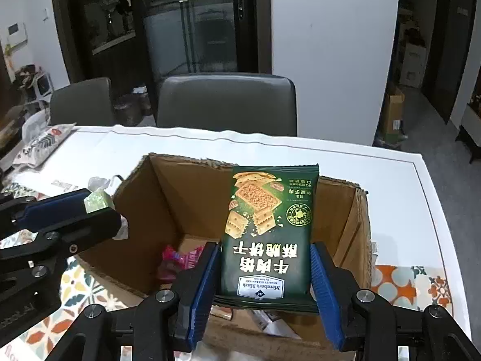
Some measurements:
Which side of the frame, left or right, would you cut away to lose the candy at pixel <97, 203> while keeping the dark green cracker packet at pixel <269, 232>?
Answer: left
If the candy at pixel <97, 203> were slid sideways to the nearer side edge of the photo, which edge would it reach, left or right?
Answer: left
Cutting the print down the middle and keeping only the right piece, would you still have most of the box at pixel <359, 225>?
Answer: yes
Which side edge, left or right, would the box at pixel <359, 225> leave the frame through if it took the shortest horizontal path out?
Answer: right
